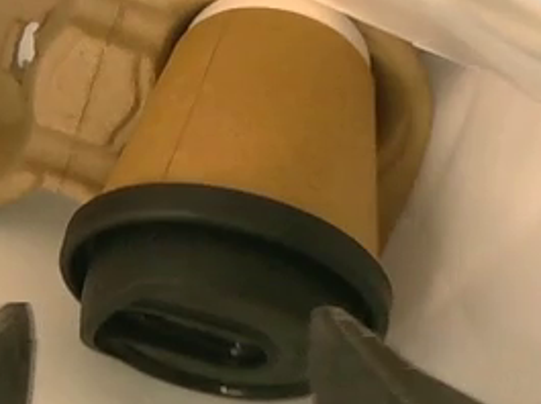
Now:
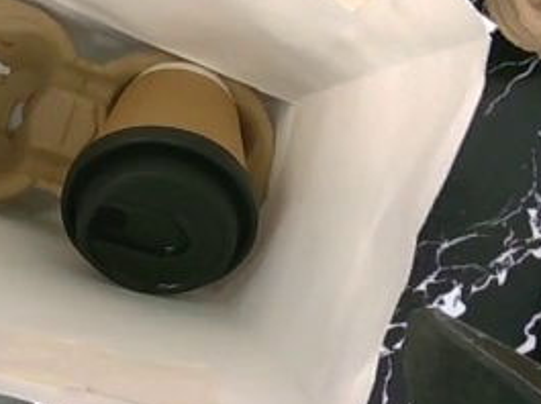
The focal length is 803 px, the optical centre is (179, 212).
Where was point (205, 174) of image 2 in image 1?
[295, 274]
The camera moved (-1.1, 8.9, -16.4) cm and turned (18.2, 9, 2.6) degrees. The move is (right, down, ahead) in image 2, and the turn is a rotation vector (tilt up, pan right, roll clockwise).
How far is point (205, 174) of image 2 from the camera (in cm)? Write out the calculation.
In image 1: (295, 274)
Lens distortion: small
Corrected for the turn = (295, 274) rotated by (-18.2, -9, -2.6) degrees = (180, 542)
Parallax in y = 542 − 174 = 368 px
Pixels from centre = 542 − 212 = 330 px
Depth = (focal length × move down − pixels from centre × move ahead) ÷ parallax = (803 × 8.9 − 330 × (-16.4)) ÷ 368 = (7146.7 − (-5412)) ÷ 368 = 12558.7 ÷ 368 = 34.1 cm
